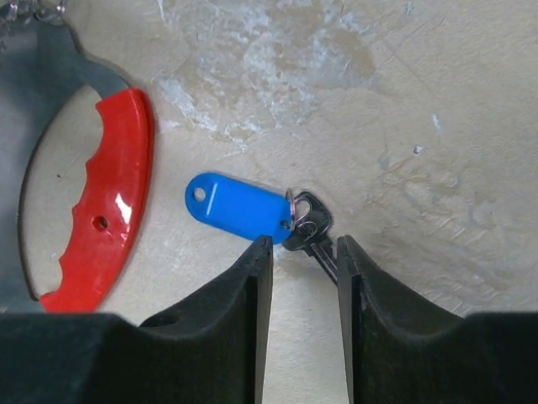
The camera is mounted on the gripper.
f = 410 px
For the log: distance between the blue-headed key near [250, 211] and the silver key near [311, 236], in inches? 1.1
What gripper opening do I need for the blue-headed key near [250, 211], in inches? 0.9
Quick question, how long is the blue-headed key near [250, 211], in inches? 1.9
